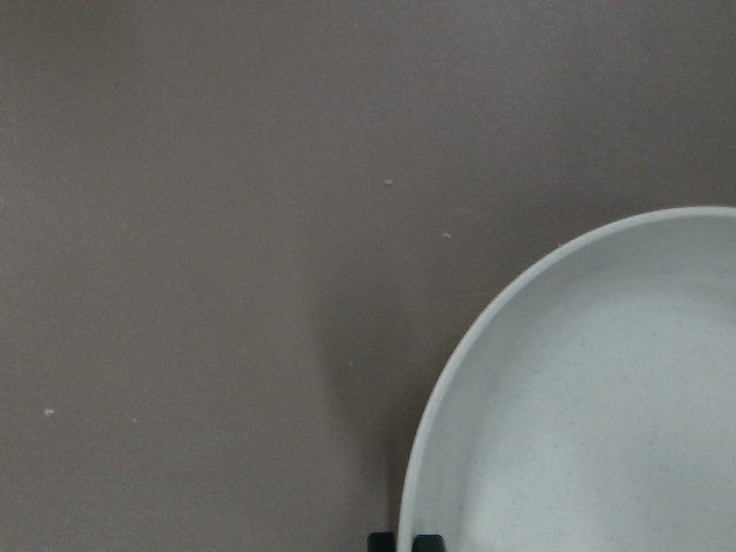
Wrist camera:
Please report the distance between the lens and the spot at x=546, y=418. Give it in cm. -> Roughly 16.9 cm from the viewpoint.
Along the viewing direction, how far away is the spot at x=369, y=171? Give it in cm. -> About 17.3 cm.
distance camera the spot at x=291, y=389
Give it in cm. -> I'd estimate 16.5 cm.
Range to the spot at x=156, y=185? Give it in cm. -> Its depth is about 16.5 cm.
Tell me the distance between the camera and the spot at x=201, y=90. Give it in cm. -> I'd estimate 16.8 cm.
